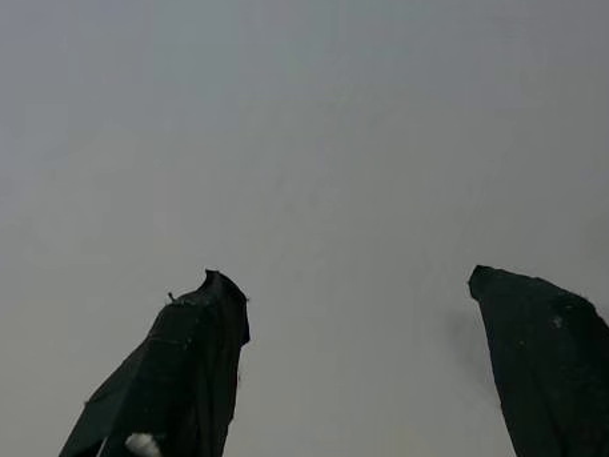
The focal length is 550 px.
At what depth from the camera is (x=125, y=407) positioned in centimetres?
6.6

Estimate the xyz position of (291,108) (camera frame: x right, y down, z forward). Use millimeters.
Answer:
(-4, -38, 174)

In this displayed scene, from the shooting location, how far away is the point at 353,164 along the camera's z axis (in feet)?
0.575

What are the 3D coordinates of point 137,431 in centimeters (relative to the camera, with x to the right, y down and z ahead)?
(-1.9, 2.3, 6.3)

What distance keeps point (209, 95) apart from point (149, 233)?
0.048m

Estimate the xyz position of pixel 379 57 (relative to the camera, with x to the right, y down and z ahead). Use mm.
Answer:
(24, -54, 172)

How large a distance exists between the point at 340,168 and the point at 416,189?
2.6 cm

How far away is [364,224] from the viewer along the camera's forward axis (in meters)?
0.176

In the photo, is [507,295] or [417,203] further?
[417,203]

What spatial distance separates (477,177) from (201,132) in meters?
0.090

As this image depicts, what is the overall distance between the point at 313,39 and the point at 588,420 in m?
0.139

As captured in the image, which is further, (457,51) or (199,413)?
(457,51)

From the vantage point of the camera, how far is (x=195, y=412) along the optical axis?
7.2 cm

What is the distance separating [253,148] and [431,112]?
58 millimetres

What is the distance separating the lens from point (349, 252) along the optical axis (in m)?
0.175

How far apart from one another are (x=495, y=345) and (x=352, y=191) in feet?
0.293

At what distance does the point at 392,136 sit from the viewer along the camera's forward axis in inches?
6.87

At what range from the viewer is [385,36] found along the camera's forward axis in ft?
0.561

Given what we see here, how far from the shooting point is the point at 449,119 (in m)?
0.174

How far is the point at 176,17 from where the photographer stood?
171 millimetres

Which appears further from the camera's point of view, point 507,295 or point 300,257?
point 300,257
